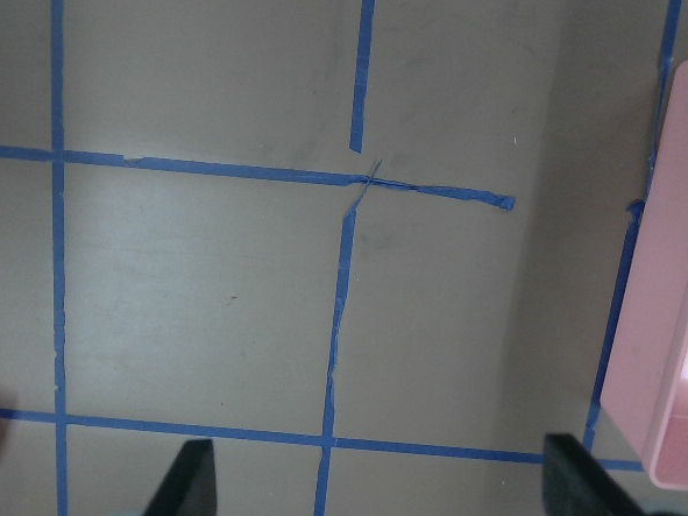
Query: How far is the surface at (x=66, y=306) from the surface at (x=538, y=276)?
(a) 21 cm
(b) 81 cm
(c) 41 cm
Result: (c) 41 cm
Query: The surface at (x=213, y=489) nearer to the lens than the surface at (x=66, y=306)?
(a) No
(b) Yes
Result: (b) Yes
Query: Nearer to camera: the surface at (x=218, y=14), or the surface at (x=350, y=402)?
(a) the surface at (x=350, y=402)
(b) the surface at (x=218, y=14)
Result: (b) the surface at (x=218, y=14)
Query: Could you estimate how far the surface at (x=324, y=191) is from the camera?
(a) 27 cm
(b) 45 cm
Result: (b) 45 cm
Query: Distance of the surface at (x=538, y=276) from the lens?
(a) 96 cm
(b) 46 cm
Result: (b) 46 cm
